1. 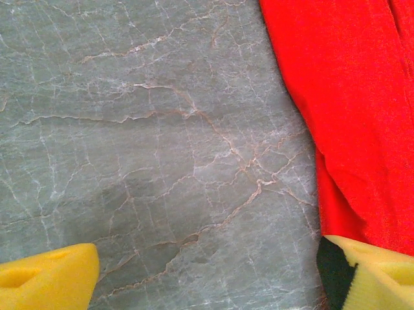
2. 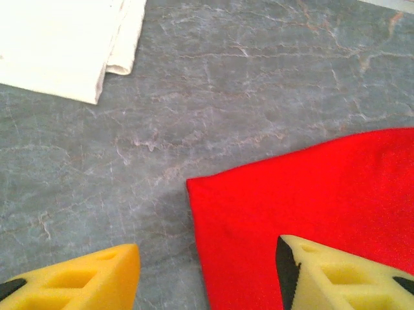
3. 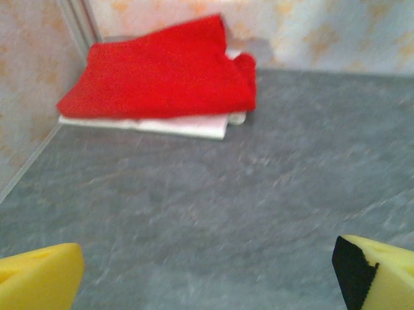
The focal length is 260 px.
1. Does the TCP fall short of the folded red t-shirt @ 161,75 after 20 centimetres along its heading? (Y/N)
Y.
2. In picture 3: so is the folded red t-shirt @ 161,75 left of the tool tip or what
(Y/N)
Y.
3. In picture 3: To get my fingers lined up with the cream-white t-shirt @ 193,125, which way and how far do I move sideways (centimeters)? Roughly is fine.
left 2
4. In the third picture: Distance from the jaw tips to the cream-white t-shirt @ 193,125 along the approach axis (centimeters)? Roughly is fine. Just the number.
26
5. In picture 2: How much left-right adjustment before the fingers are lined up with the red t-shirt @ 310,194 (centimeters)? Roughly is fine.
right 10
